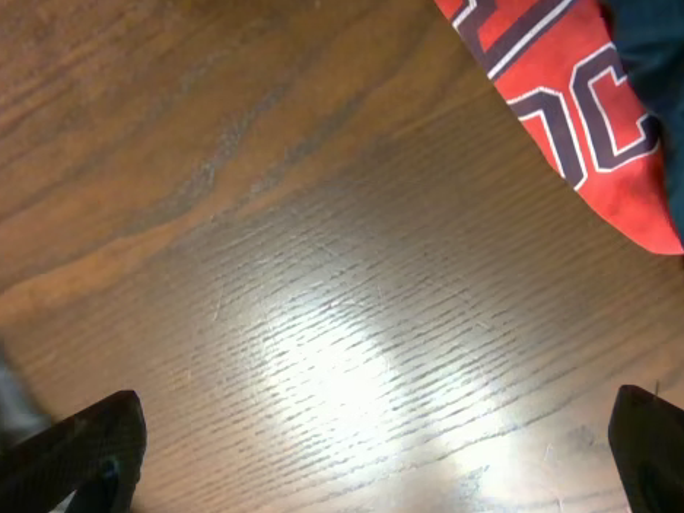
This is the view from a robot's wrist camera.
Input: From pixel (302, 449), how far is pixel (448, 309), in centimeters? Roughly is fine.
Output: 11
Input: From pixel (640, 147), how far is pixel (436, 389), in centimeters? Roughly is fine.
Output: 14
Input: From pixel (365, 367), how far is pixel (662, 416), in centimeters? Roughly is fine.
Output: 17
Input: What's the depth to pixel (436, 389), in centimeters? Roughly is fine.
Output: 24
